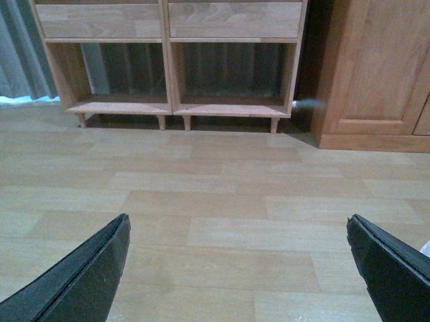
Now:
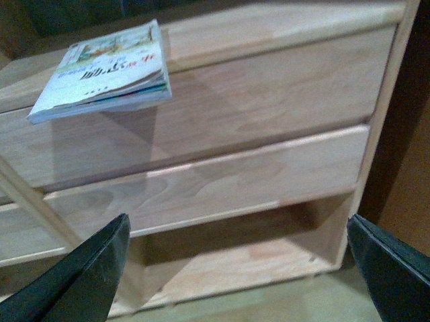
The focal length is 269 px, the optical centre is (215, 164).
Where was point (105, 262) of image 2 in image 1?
on the gripper
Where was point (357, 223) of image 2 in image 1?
on the gripper
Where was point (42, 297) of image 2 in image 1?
on the gripper
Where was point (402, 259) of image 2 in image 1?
on the gripper
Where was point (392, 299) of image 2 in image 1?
on the gripper
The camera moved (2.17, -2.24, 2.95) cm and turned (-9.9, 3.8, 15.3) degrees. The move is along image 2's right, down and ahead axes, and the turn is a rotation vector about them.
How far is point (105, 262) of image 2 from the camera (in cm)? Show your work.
Same point in image 1: it moves with the camera, so can't triangulate
Depth ≈ 8.2 cm
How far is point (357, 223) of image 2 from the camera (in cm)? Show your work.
Same point in image 1: it moves with the camera, so can't triangulate
Depth ≈ 9.6 cm
